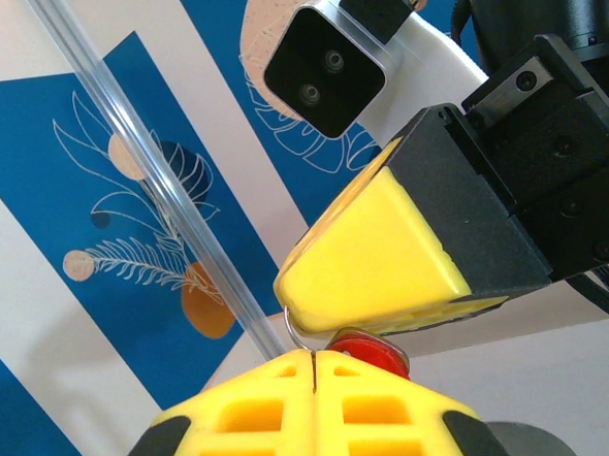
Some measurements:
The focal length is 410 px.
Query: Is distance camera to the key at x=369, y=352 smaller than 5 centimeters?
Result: no
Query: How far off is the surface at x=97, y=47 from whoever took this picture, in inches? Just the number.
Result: 30.2
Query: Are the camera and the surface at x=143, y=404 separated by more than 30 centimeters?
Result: yes
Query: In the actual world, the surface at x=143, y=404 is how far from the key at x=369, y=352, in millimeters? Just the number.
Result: 676
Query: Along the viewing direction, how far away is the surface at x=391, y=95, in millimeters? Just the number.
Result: 163
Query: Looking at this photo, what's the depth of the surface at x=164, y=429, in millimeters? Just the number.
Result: 61
